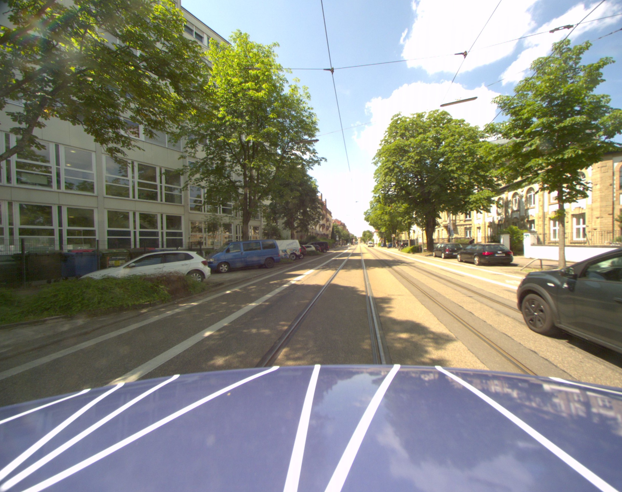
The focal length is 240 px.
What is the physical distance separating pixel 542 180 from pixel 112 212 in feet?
79.0

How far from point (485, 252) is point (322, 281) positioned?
1084cm

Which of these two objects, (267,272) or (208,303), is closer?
(208,303)

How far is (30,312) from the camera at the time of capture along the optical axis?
213 inches

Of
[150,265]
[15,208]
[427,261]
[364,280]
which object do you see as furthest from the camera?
[427,261]

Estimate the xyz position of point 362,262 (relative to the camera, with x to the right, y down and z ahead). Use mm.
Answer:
(4302, 1411, 19361)

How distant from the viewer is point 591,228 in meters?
17.9

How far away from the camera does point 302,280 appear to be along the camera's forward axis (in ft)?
35.1

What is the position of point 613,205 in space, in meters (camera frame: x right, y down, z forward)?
(22.76, -3.02, 16.96)

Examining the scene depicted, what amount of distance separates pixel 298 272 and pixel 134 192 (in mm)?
13927

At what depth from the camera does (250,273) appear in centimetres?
1419

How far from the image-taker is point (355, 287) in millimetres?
8595

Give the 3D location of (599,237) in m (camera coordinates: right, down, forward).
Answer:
(22.19, -0.65, 17.39)

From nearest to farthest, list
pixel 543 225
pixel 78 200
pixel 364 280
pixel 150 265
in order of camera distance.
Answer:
pixel 150 265, pixel 364 280, pixel 78 200, pixel 543 225

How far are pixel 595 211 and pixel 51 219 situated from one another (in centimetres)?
3779

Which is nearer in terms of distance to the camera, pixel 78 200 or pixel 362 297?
pixel 362 297

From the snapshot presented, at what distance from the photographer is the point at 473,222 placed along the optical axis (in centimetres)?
3692

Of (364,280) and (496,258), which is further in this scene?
(496,258)

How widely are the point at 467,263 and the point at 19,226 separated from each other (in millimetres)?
28086

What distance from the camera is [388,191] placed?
3310cm

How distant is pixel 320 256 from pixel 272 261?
15.5 metres

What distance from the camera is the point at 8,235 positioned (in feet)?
43.5

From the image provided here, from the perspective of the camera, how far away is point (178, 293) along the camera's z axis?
292 inches
